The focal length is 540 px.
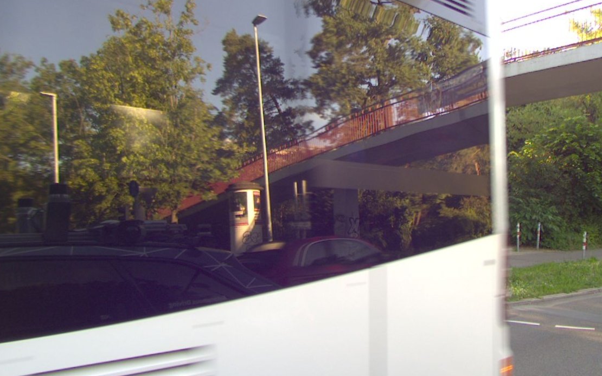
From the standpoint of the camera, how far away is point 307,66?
2991 mm

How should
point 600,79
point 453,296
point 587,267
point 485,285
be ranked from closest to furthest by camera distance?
point 453,296 < point 485,285 < point 587,267 < point 600,79

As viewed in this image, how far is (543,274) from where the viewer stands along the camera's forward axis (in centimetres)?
1188

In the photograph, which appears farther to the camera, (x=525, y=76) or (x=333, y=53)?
(x=525, y=76)

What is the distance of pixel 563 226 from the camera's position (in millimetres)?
19962

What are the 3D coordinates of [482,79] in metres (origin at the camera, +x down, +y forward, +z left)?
(-0.60, 3.07, -1.05)

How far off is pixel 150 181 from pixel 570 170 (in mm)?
22008

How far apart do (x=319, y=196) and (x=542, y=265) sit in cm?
1261

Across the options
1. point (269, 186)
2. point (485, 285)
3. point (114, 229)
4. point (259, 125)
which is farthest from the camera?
point (485, 285)

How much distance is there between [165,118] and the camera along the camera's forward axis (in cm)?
168

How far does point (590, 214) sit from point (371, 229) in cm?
2147

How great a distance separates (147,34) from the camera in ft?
5.19

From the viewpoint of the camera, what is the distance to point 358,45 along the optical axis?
2050mm

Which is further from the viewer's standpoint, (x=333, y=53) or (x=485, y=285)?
(x=485, y=285)

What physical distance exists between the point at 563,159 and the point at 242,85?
2129 cm

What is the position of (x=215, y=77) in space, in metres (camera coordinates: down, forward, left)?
(-0.35, 1.81, 0.28)

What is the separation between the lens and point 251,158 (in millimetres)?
1895

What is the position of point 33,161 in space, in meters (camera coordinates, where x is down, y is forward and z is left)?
(-0.06, 1.38, 0.66)

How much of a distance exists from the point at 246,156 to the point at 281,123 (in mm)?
168

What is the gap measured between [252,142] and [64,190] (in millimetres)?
605

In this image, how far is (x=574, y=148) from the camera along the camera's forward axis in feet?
68.6

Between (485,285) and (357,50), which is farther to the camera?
(485,285)

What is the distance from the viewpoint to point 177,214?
148cm
